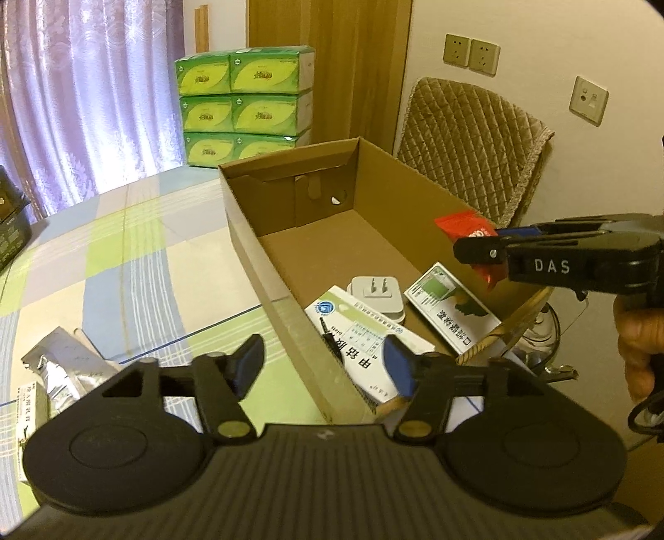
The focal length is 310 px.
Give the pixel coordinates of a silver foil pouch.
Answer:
(62, 366)

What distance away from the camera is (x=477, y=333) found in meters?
0.289

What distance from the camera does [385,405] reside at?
15.0 centimetres

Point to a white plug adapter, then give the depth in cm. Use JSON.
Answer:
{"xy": [378, 291], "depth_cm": 34.3}

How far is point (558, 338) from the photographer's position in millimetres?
512

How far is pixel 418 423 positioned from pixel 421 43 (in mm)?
984

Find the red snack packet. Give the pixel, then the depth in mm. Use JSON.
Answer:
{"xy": [465, 227], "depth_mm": 215}

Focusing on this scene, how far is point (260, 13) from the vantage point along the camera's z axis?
0.498 meters

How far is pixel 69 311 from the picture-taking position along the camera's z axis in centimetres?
32.5

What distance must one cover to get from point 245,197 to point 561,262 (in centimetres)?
37.0

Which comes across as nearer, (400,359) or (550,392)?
(550,392)

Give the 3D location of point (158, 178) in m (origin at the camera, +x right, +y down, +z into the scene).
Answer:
(-0.367, -0.192, 0.591)

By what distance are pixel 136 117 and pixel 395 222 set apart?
1.339 m

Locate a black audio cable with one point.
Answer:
[330,337]

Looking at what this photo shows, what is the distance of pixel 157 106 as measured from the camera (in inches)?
44.71

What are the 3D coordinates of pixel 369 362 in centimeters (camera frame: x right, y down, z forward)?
(3.7, 8.0, 24.7)

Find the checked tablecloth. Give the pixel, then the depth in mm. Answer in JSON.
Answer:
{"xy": [125, 258], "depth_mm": 410}

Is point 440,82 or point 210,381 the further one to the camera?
point 440,82

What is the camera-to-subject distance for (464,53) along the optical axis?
24.43 inches

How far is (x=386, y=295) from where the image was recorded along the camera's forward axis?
13.34 inches

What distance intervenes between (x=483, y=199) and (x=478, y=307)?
500mm

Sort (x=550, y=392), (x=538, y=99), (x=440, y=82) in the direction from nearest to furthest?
1. (x=550, y=392)
2. (x=538, y=99)
3. (x=440, y=82)

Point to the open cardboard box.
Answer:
(291, 316)
